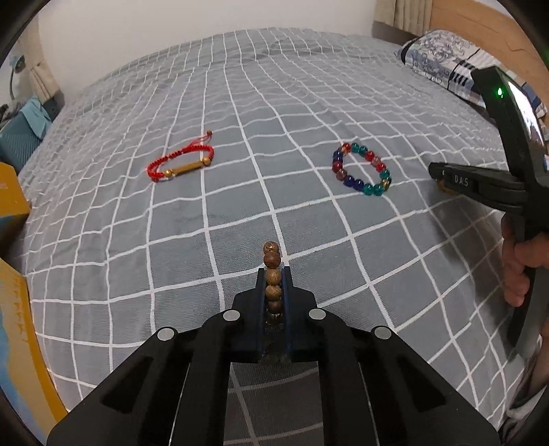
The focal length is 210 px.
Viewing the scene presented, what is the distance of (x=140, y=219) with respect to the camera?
15.7 centimetres

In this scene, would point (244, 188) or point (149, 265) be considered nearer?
point (149, 265)

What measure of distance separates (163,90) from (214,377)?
0.605 meters

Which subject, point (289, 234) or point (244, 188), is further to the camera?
point (244, 188)

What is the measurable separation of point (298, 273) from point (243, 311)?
0.058 m

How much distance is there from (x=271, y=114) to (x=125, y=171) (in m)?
0.200

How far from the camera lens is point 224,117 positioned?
260 mm

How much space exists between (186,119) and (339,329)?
1.071 ft

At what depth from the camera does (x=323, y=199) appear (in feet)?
0.530

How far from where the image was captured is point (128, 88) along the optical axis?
490mm

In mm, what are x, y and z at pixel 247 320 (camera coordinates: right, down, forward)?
(-10, 36, 74)

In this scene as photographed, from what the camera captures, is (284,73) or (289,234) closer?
(289,234)

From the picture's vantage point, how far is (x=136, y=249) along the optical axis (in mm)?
142

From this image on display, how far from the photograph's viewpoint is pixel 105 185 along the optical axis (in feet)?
0.631

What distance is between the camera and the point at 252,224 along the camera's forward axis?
0.149 metres

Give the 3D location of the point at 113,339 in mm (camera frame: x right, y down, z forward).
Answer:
(-118, 84, 105)

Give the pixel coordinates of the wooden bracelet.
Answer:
(273,274)

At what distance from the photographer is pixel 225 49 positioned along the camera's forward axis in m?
0.550
